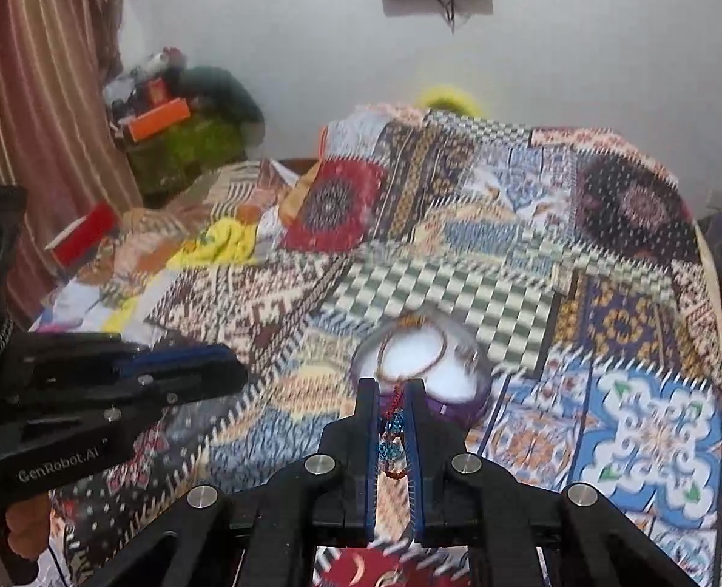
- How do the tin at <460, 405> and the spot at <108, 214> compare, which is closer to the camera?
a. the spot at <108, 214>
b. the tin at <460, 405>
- b.
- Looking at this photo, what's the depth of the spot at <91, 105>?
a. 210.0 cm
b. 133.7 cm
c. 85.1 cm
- b.
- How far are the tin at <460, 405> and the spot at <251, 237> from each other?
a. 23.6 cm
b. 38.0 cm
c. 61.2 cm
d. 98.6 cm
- c.
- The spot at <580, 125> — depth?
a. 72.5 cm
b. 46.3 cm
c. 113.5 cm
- c.
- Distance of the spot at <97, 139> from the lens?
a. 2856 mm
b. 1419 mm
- b.
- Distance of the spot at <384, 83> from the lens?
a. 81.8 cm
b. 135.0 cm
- b.
